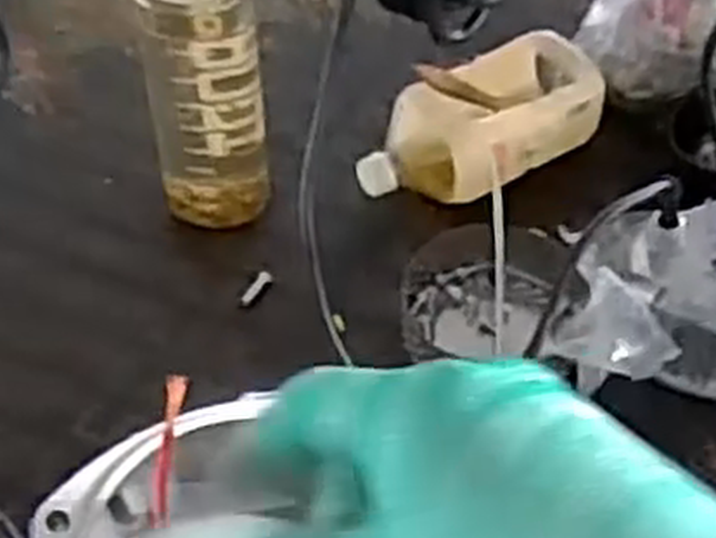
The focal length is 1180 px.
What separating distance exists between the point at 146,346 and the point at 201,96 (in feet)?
0.601

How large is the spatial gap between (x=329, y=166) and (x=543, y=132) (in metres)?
0.186

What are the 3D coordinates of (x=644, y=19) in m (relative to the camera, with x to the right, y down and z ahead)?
(0.237, -0.204, 0.980)

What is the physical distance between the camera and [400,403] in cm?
27.4

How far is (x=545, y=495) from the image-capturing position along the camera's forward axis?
0.805 ft

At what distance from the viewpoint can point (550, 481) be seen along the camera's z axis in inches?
9.72

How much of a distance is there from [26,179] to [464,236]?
349 mm

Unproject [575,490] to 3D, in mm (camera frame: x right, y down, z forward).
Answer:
(46, 47, 245)

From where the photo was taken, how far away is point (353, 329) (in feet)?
2.892

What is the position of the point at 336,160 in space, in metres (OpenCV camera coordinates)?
(-0.017, -0.090, 1.011)

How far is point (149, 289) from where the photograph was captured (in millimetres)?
898

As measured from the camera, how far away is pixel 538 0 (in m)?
1.225

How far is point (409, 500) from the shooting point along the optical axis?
0.259 meters

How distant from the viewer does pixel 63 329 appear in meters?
0.867

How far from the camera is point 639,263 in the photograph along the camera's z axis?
0.826 m
